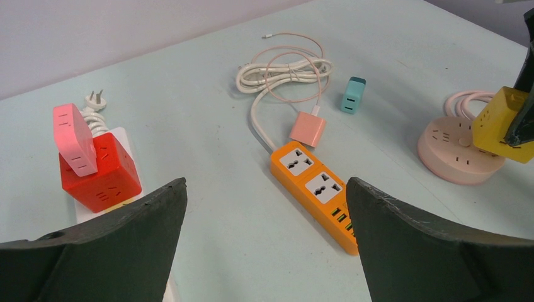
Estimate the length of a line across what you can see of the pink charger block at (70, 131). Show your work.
Real size ≈ 7.3 cm
Opposite edges: (64, 104), (82, 176)
Size in pixels = √((82 − 64)² + (176 − 104)²) = 74 px
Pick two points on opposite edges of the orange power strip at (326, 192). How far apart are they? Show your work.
Real size ≈ 5.5 cm
Opposite edges: (308, 210), (340, 179)
Size in pixels = √((340 − 308)² + (210 − 179)²) = 45 px
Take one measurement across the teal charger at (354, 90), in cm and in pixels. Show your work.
Real size ≈ 5.6 cm
Opposite edges: (347, 112), (359, 78)
Size in pixels = √((359 − 347)² + (112 − 78)²) = 36 px
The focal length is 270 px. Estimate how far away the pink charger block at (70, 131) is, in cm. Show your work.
Distance from the camera = focal length × real size ÷ size in pixels = 270 × 7.3 ÷ 74 = 26.6 cm
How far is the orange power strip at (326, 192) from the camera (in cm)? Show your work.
Distance from the camera = focal length × real size ÷ size in pixels = 270 × 5.5 ÷ 45 = 33.0 cm
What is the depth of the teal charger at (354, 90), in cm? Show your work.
Distance from the camera = focal length × real size ÷ size in pixels = 270 × 5.6 ÷ 36 = 42.0 cm
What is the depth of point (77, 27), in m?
0.48
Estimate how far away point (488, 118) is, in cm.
32.8
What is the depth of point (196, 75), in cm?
51.9
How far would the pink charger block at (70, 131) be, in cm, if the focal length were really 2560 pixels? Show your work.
Distance from the camera = focal length × real size ÷ size in pixels = 2560 × 7.3 ÷ 74 = 252.5 cm
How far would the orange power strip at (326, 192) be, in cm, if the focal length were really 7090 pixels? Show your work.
Distance from the camera = focal length × real size ÷ size in pixels = 7090 × 5.5 ÷ 45 = 866.6 cm
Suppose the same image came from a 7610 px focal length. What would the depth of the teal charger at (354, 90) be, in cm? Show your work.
Distance from the camera = focal length × real size ÷ size in pixels = 7610 × 5.6 ÷ 36 = 1183.8 cm
